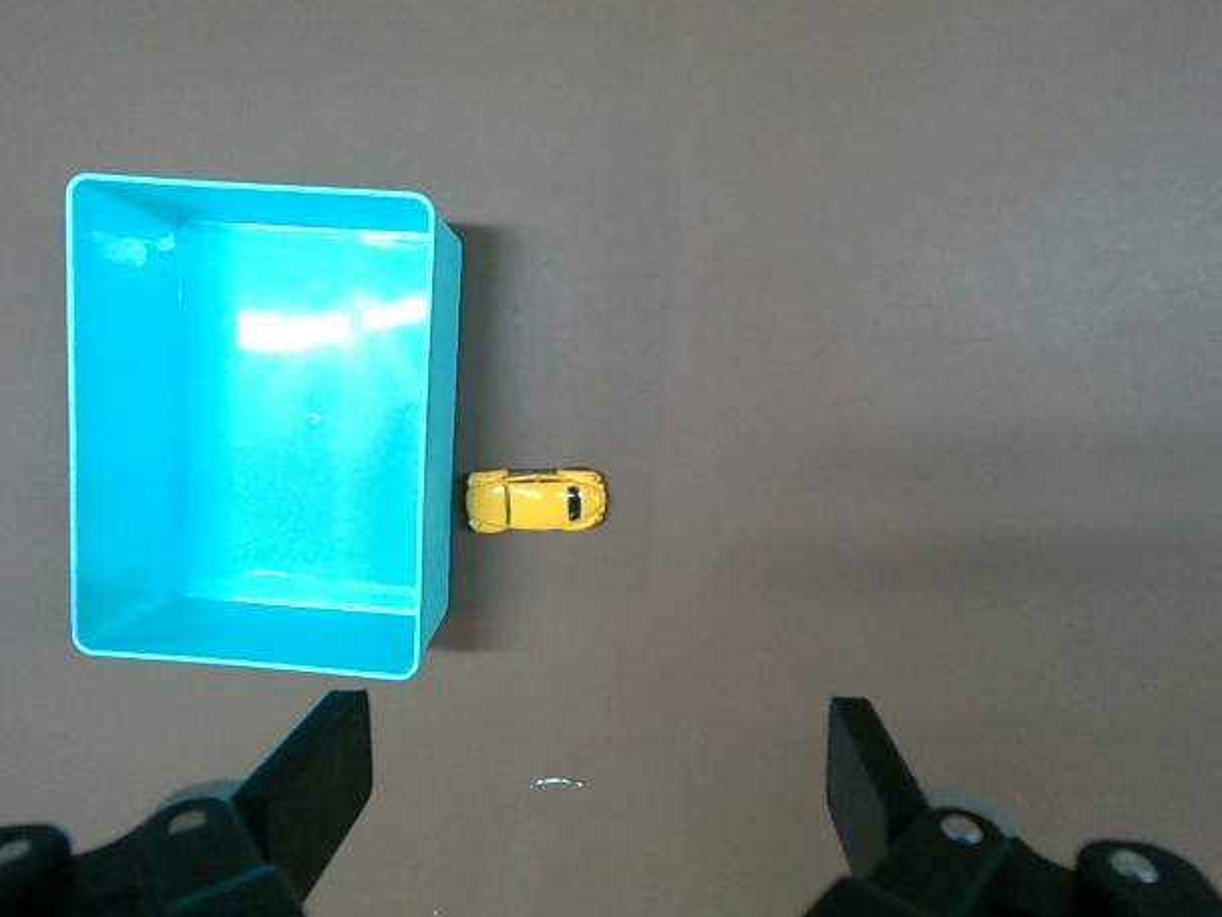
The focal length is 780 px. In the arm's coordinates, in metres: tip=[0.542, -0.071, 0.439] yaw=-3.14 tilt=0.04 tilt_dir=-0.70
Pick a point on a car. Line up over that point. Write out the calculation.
Car: at (537, 499)
Going straight down, the gripper lands at: (655, 491)
Offset right in the image: about -0.086 m
Offset up in the image: about -0.001 m
Image right, in the arm's axes = (cos(yaw), sin(yaw)) = (cos(-3.14), sin(-3.14)) = (-1.000, -0.002)
Image up, in the arm's axes = (-sin(yaw), cos(yaw)) = (0.002, -1.000)
Move = offset right * image right + offset up * image up = -0.086 * (-1.000, -0.002) + (-0.001) * (0.002, -1.000) = (0.086, 0.001) m
New position = tip + move = (0.542, -0.071) + (0.086, 0.001) = (0.628, -0.070) m
Distance to move = sqrt(0.086^2 + 0.001^2) = 0.086 m
Lined up already (within 0.02 m)? 0.086 >= 0.02, so no
